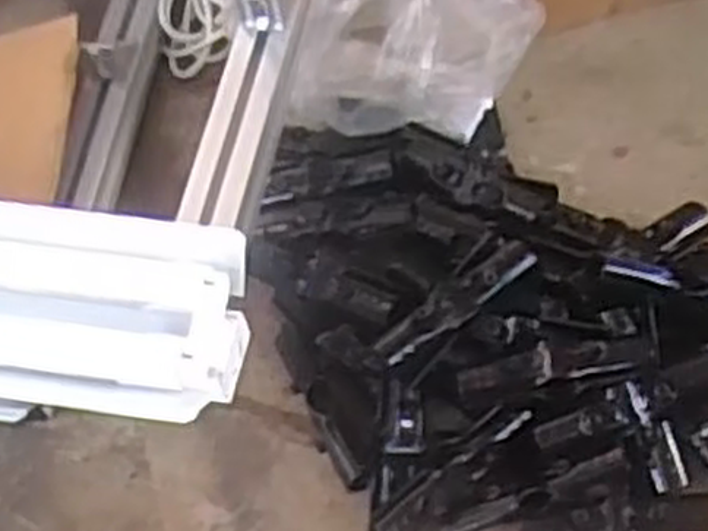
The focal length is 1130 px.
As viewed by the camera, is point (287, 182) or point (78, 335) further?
point (287, 182)

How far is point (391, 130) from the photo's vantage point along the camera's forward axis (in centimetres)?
93.0

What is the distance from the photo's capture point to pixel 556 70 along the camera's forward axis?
1.01 m

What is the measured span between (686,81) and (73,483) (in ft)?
2.01

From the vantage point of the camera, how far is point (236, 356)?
0.68 meters

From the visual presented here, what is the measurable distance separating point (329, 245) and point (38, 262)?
0.861ft

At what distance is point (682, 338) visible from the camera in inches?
31.21

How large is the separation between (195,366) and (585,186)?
1.393ft

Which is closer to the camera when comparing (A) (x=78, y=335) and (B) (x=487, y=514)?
(A) (x=78, y=335)

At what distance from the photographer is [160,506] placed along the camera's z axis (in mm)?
811

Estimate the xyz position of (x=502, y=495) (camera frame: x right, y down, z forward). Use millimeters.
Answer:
(100, 154, 748)

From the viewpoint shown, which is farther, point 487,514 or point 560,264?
point 560,264

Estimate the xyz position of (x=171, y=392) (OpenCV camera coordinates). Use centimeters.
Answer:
(-10.2, 7.2, 64.1)

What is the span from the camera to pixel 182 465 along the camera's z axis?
0.82 metres

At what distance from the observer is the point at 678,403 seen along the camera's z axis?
759 mm

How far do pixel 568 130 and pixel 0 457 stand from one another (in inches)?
20.87

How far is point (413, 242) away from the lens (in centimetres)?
88.5

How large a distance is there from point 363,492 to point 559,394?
0.519 feet

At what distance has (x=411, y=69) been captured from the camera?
88.5 centimetres

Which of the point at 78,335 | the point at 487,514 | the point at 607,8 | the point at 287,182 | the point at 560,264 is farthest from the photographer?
the point at 607,8

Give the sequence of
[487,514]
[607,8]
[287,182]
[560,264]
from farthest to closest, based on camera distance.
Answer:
[607,8]
[287,182]
[560,264]
[487,514]

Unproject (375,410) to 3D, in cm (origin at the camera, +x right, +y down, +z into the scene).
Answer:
(1.6, 10.5, 81.4)

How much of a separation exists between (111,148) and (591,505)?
491mm
